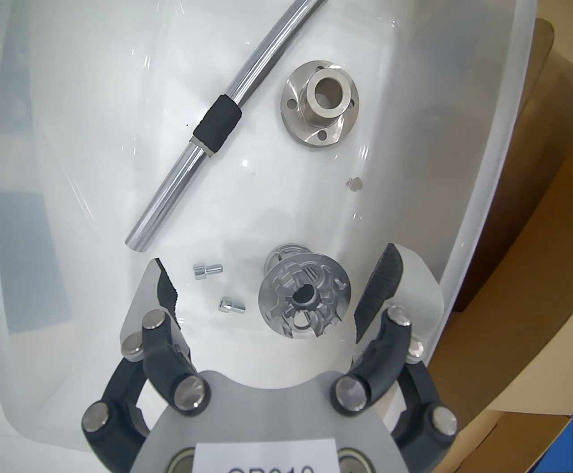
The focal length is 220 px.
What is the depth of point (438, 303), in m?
0.077
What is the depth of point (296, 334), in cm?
11.7
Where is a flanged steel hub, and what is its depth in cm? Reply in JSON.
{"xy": [308, 112], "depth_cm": 14.6}
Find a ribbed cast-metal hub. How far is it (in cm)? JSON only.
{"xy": [287, 291], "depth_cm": 11.3}
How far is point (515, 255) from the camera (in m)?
0.100
